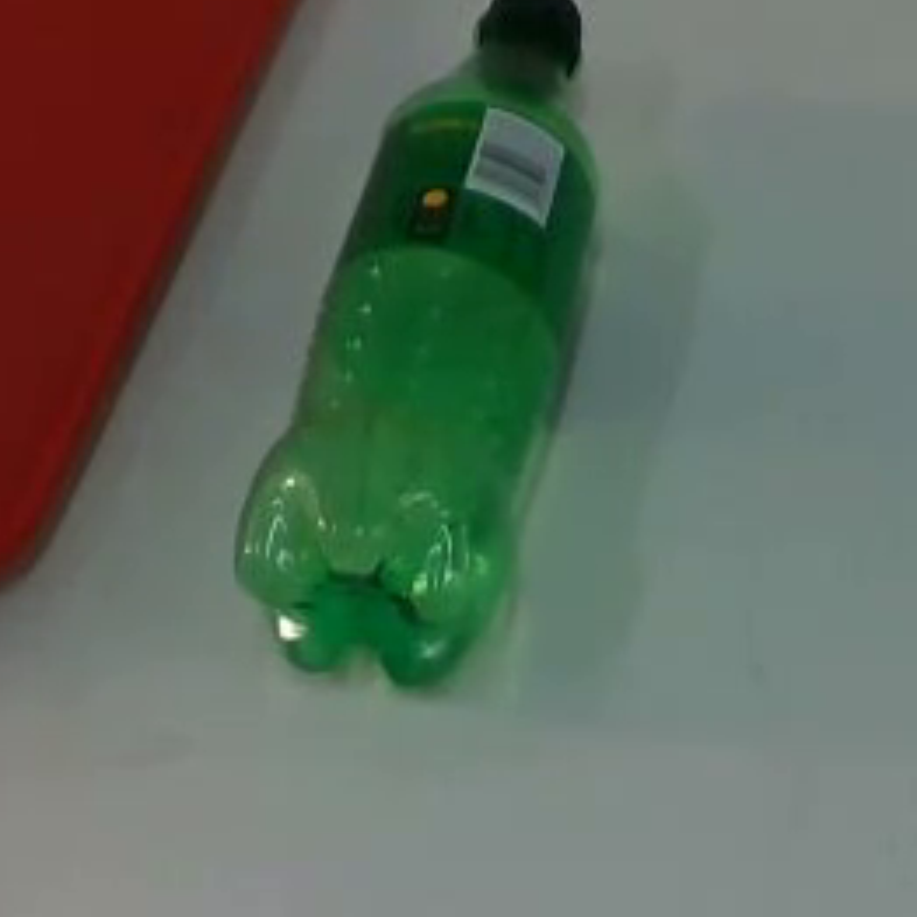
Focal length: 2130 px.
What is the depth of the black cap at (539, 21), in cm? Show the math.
True span: about 2.7 cm
Edge pixels: (490, 4), (579, 36)
Span in pixels = sqrt((579 - 490)^2 + (36 - 4)^2) = 95 px
Depth = focal length * true span / span in pixels = 2130 * 2.7 / 95 = 60.5 cm
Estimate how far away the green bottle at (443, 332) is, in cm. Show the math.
True span: about 6.1 cm
Edge pixels: (327, 293), (563, 372)
Span in pixels = sqrt((563 - 327)^2 + (372 - 293)^2) = 249 px
Depth = focal length * true span / span in pixels = 2130 * 6.1 / 249 = 52.2 cm
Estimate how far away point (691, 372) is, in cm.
57.7
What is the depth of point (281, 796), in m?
0.489
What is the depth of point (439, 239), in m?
0.526
